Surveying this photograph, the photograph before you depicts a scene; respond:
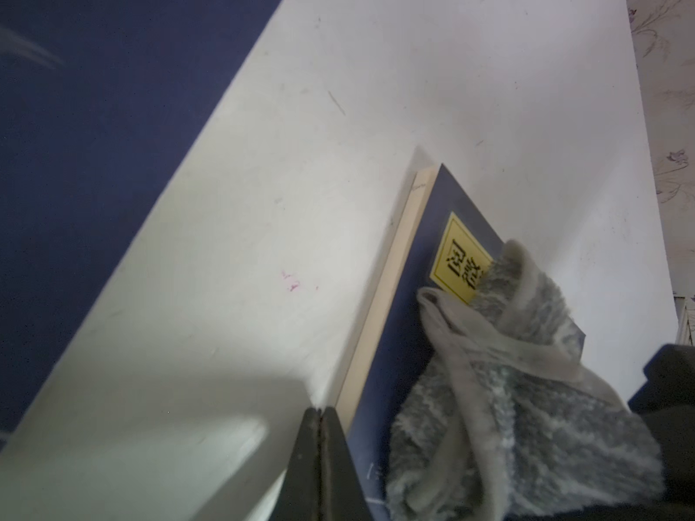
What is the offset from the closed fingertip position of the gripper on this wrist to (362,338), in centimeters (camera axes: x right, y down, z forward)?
(1.3, -2.3, 1.2)

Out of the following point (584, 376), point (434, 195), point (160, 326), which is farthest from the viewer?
point (434, 195)

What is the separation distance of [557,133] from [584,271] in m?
0.11

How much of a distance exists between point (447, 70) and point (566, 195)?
15.6cm

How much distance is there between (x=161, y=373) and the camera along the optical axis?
0.07 m

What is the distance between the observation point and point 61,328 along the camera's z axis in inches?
2.21

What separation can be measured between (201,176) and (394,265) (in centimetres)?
7.2

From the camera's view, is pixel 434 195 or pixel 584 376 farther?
pixel 434 195

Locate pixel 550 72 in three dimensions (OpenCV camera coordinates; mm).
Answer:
(146, -128, 224)

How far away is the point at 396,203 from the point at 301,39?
0.06m

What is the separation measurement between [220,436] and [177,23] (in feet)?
0.33

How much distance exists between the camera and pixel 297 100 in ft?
0.30

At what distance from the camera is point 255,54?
83 mm

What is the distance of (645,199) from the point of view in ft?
1.31

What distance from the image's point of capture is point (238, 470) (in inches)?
3.15

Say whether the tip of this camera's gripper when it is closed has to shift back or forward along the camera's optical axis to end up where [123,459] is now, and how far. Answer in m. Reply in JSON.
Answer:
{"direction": "back", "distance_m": 0.031}

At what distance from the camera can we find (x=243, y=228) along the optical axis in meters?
0.08

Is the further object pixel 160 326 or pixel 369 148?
pixel 369 148

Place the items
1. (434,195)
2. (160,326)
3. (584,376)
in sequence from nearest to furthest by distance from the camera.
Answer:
(160,326)
(584,376)
(434,195)

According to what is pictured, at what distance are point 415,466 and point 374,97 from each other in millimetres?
123

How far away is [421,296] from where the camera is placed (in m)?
0.11

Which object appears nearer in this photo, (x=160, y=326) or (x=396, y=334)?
(x=160, y=326)

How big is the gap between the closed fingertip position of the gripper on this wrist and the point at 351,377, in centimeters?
1.6

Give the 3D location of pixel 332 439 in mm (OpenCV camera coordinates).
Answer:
(-4, 44, 76)

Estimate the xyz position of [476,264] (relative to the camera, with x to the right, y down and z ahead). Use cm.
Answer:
(5.8, 0.2, 13.7)

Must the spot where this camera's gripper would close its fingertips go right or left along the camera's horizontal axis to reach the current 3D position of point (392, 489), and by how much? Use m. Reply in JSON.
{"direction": "right", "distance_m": 0.022}

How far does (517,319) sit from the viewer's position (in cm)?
10.5
